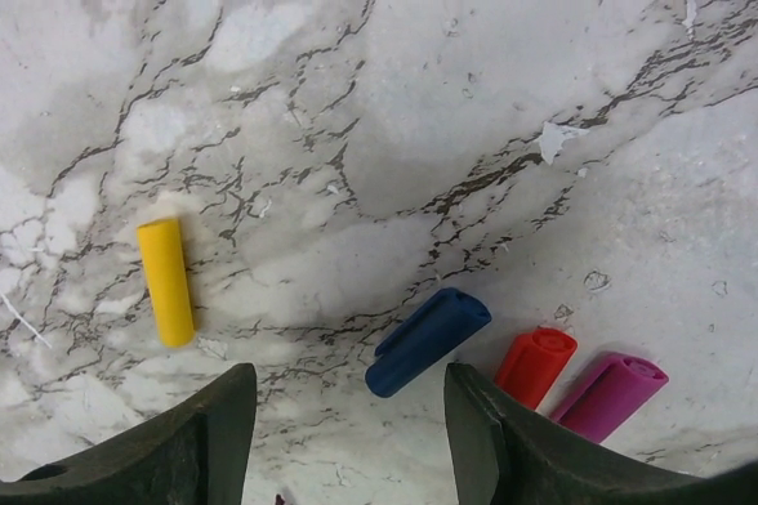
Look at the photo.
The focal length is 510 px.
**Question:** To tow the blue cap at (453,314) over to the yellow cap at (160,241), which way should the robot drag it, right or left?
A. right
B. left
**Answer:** B.

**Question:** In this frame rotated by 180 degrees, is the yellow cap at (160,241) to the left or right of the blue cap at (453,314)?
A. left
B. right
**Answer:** B.

